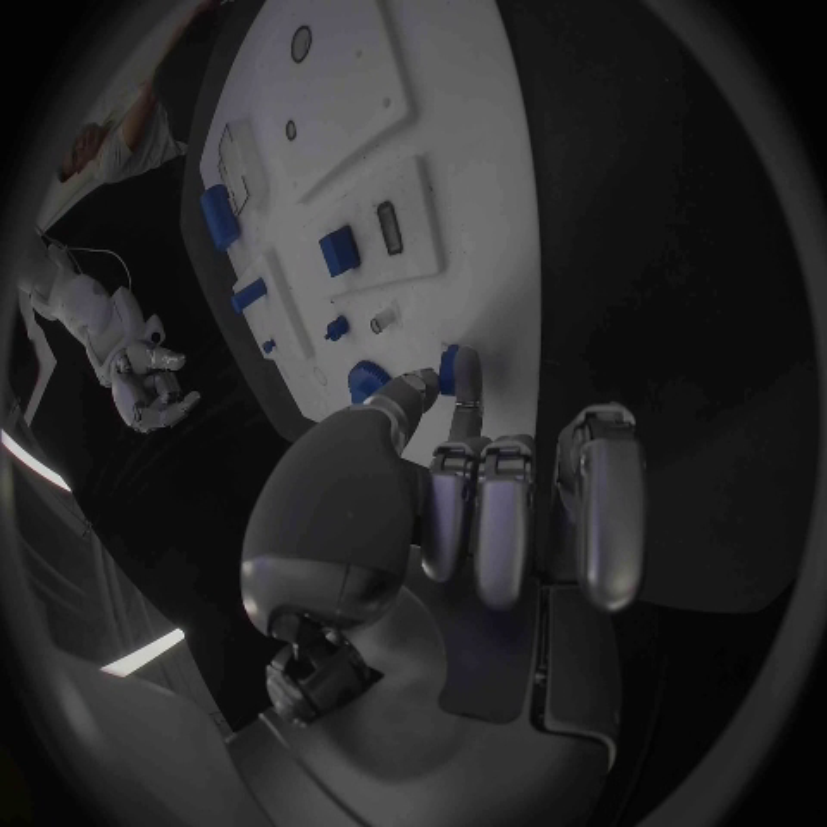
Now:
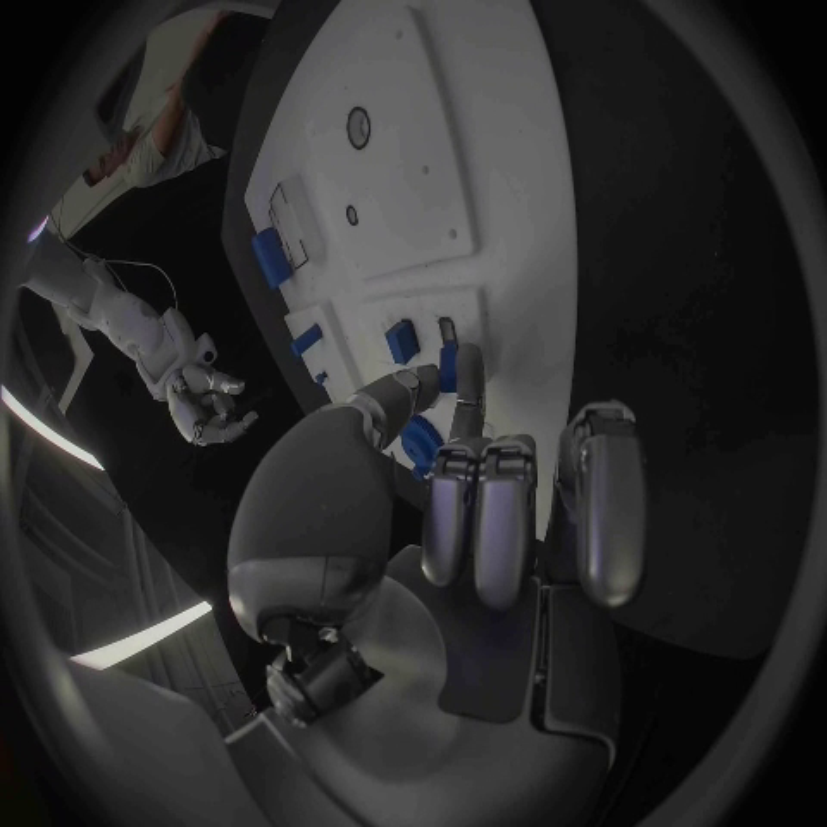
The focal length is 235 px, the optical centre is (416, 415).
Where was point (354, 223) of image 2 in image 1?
[292, 137]
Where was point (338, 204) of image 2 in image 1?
[279, 123]
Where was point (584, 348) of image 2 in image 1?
[550, 202]
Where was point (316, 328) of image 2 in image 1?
[260, 282]
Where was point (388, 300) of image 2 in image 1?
[325, 211]
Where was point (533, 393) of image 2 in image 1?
[495, 277]
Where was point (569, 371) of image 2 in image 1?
[535, 231]
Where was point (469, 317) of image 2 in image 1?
[409, 190]
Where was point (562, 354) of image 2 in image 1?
[524, 210]
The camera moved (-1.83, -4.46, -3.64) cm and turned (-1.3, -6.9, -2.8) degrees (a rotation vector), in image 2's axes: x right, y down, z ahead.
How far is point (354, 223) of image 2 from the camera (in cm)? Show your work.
In image 1: (292, 137)
Lens distortion: too large to triangulate
Depth ≈ 14.2 cm
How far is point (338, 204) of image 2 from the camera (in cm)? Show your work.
In image 1: (279, 123)
Lens distortion: too large to triangulate
Depth ≈ 14.0 cm
